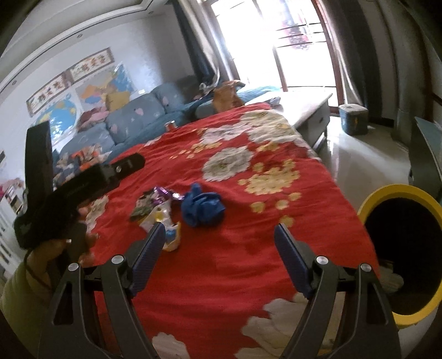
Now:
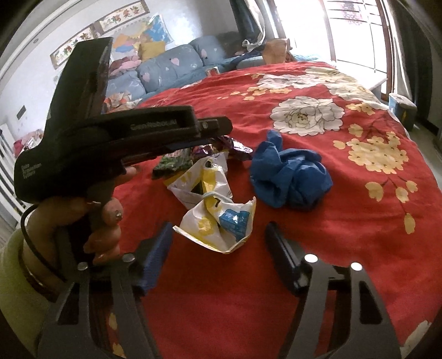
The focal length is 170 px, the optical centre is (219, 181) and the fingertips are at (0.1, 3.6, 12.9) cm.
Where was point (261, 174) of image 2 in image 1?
[185, 210]
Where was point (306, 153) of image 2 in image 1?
[208, 194]
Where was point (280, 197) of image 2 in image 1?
[195, 220]
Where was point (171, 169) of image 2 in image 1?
[140, 214]
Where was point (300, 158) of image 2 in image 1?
[203, 198]
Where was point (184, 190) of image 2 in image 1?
[148, 225]
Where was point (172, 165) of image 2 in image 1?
[141, 212]
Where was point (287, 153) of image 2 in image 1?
[197, 197]
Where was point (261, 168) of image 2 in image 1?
[185, 207]
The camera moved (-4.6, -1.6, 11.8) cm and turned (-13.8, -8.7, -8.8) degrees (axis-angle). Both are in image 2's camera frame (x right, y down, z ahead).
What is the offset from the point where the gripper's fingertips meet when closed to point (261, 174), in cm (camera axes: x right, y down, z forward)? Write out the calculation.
In image 1: (185, 210)
Lens distortion: small
With the camera's turn undone = (185, 210) rotated by (13.8, 8.7, 8.8) degrees = (211, 165)
Parallax in x = 211 - 261 = -50 px
Pixels from centre = 211 - 219 = -8 px
Depth = (focal length * move right - pixels from centre * move ahead) / parallax = (170 * (-4.6) - (-8) * 11.8) / (-50) = (-782 - (-94.4)) / (-50) = -687.6 / (-50) = 13.8 cm
Right of the camera = (x - centre x) * depth / focal length = (261 - 219) * 13.8 / 170 = 3.4 cm
Down from the camera = (y - centre y) * depth / focal length = (174 - 181) * 13.8 / 170 = -0.6 cm
Offset = (right, down, depth) - fingertips = (3.4, -0.6, 13.8) - (0.1, 3.6, 12.9) = (3.3, -4.2, 0.9) cm
Would closing now pinch that exact spot? no
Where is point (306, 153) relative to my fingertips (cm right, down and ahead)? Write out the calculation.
In image 1: (208, 194)
Lens distortion: too large to triangulate
Estimated depth: about 12.0 cm
Right of the camera: about 6.8 cm
Down from the camera: about -2.3 cm
Offset = (right, down, depth) - fingertips = (6.8, -2.3, 12.0) - (0.1, 3.6, 12.9) = (6.7, -5.9, -0.9) cm
Would closing now pinch that exact spot? no
